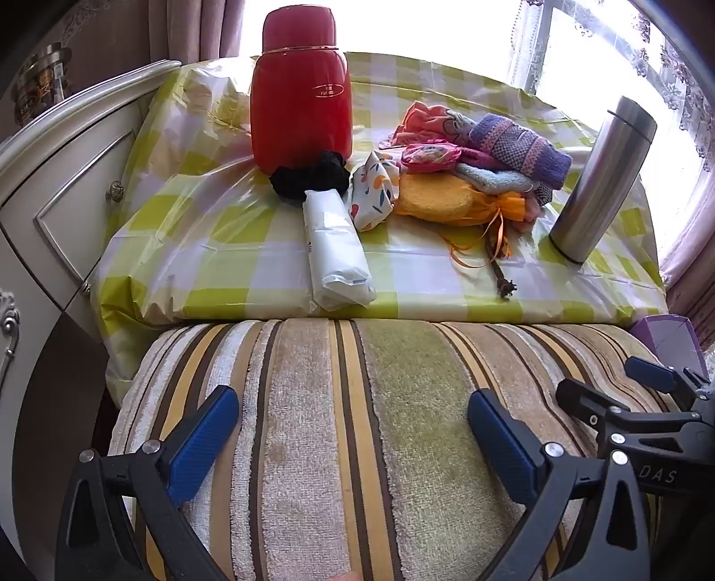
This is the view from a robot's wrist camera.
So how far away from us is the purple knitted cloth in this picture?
Around 237 millimeters
